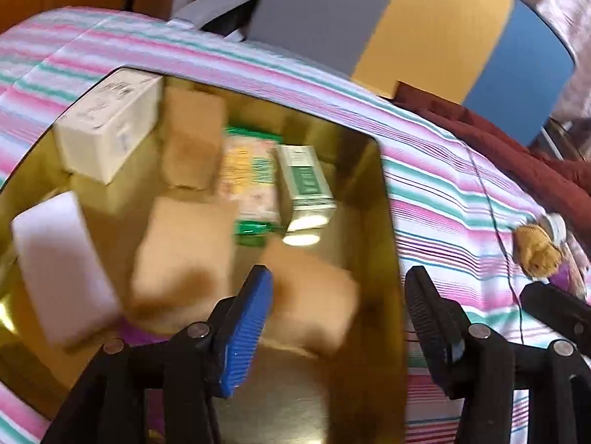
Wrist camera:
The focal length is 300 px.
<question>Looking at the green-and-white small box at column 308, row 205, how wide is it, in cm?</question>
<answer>3.9 centimeters</answer>
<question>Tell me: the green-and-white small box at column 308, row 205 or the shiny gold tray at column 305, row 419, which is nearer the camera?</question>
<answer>the shiny gold tray</answer>
